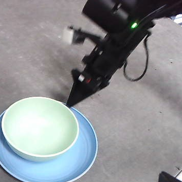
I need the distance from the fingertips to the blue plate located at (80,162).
Roughly 33 cm.
